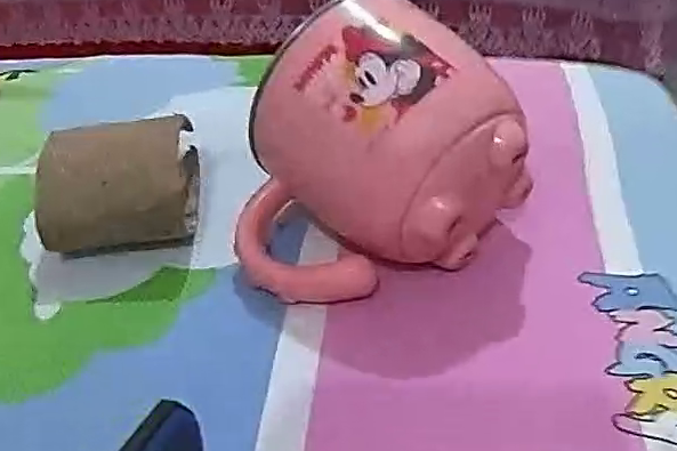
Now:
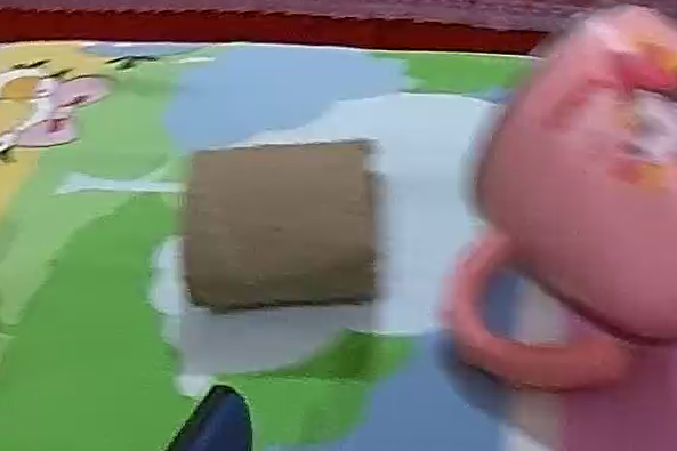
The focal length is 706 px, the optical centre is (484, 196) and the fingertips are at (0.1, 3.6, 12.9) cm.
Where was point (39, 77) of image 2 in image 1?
out of view
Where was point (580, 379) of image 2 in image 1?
[338, 293]
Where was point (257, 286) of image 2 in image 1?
[91, 228]
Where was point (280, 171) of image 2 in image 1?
[111, 140]
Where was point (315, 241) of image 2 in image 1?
[137, 191]
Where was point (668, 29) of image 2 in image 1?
[404, 5]
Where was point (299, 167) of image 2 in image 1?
[126, 136]
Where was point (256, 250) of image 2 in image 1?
[91, 200]
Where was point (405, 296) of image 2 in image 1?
[215, 238]
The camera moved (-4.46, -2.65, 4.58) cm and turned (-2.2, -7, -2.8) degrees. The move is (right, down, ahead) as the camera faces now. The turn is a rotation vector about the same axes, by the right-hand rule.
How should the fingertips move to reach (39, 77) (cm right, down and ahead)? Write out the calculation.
In image 1: out of view, so can't triangulate
Depth: about 27.3 cm
Right of the camera: about -20.4 cm
Down from the camera: about -5.5 cm
From the fingertips = (right, down, depth) - fingertips = (-20.4, -5.5, 27.3) - (0.1, 3.6, 12.9) = (-20.5, -9.1, 14.4) cm
Between the fingers? no
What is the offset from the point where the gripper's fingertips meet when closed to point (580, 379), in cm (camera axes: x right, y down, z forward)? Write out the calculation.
In image 1: (338, 293)
Lens distortion: small
Without the rotation = (338, 293) rotated by (2.2, 7, 2.8) degrees = (423, 259)
Shift in x = 423 - 580 = -157 px
Pixels from centre = 423 - 484 = -61 px
Depth = (focal length * move right - pixels from centre * move ahead) / shift = (706 * (-4.46) - (-61) * 4.58) / (-157) = (-3148.76 - (-279.38)) / (-157) = -2869.38 / (-157) = 18.3 cm
Right of the camera: about 2.6 cm
Down from the camera: about 4.9 cm
From the fingertips = (right, down, depth) - fingertips = (2.6, 4.9, 18.3) - (0.1, 3.6, 12.9) = (2.5, 1.3, 5.4) cm
Between the fingers? no
